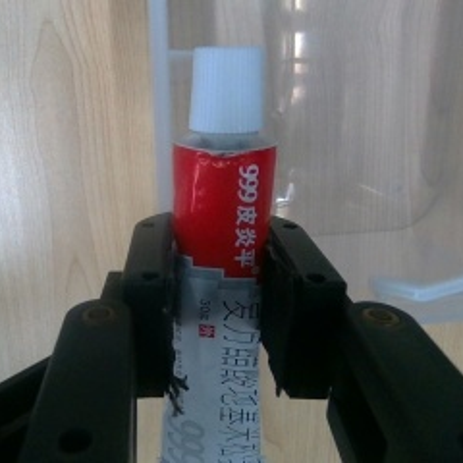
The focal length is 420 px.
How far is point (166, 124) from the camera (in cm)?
23.1
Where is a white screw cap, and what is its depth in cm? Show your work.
Location: (226, 89)
Edge pixels: (226, 47), (226, 134)
Size in pixels = 134 - 47 = 87 px
Actual size ≈ 1.7 cm
Distance = focal length * actual size / size in pixels = 420 * 1.7 / 87 = 8.2 cm
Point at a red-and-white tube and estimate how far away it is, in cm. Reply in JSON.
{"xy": [218, 222], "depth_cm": 8.5}
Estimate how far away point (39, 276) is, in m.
0.246
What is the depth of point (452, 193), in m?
0.262
